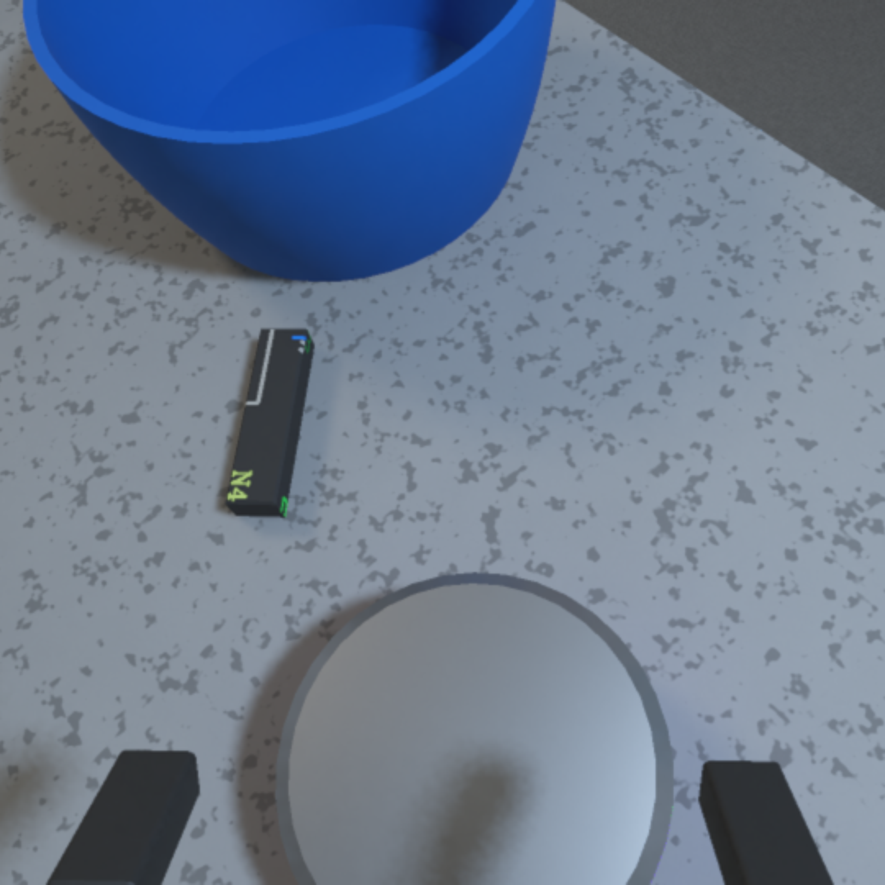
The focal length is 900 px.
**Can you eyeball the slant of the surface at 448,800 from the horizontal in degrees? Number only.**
0

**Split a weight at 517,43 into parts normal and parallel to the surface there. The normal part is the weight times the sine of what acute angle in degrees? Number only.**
3

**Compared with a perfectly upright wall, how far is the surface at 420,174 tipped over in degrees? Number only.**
9

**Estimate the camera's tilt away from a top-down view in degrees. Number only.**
28

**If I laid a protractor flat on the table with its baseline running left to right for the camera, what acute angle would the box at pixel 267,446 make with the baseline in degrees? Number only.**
85

